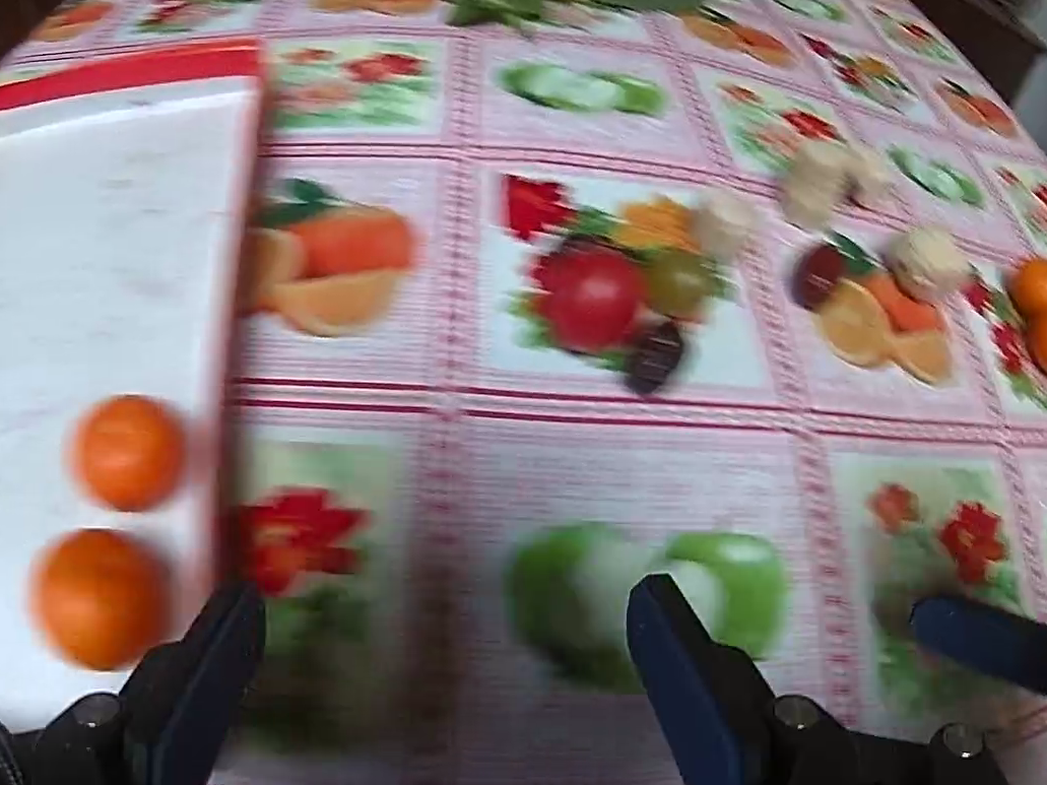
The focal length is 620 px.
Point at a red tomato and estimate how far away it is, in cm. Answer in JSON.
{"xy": [595, 289], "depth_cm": 17.9}
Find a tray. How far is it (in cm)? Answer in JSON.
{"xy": [43, 258], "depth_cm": 20.9}
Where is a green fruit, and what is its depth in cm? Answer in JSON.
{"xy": [747, 570], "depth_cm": 16.4}
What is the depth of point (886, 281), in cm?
22.6
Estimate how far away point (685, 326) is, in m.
0.206
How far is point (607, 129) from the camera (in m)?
0.260
